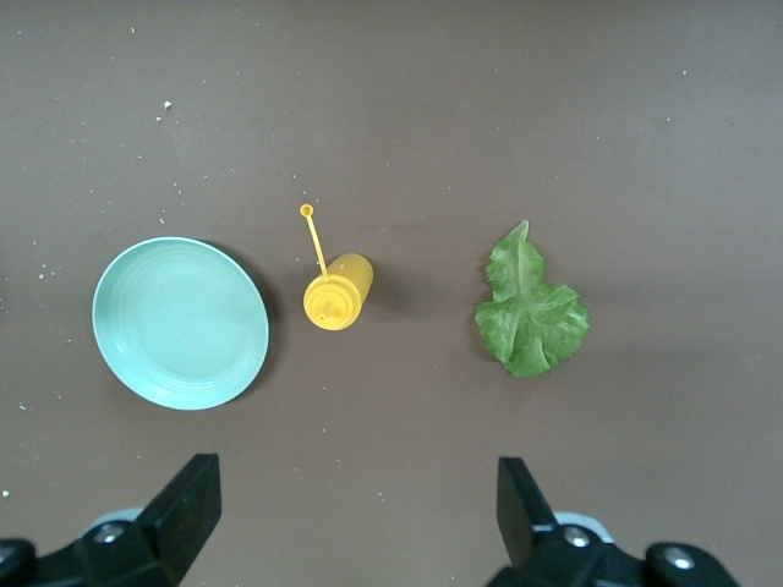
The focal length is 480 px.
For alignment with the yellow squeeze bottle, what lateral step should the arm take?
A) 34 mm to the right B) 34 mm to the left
B
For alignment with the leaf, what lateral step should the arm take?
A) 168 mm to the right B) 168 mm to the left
A
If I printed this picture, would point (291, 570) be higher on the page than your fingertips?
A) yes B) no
B
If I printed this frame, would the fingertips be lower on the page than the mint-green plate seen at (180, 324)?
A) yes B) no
A
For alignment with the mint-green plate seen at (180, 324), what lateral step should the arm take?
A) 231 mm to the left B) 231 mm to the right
A
